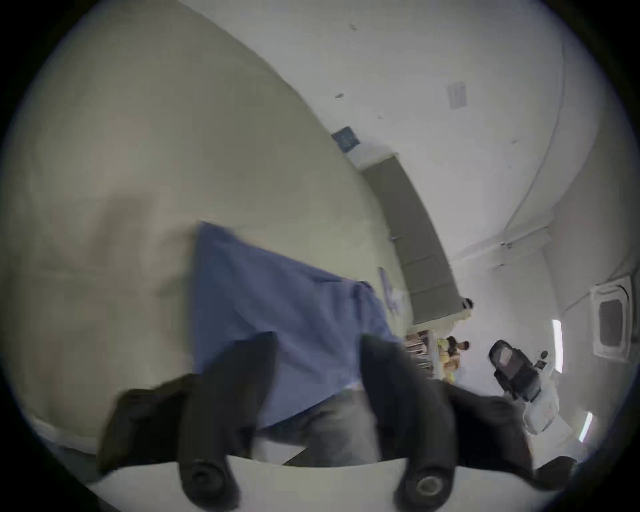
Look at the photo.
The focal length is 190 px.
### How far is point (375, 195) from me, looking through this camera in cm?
118.3

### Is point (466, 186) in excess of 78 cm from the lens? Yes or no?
yes

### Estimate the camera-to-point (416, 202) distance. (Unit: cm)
103.7

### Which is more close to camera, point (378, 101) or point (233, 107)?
point (233, 107)

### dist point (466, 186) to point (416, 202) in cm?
136.6

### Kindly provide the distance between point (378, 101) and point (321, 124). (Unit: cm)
39.5

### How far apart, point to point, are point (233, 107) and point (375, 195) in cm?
109.2

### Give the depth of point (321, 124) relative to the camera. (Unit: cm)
93.0

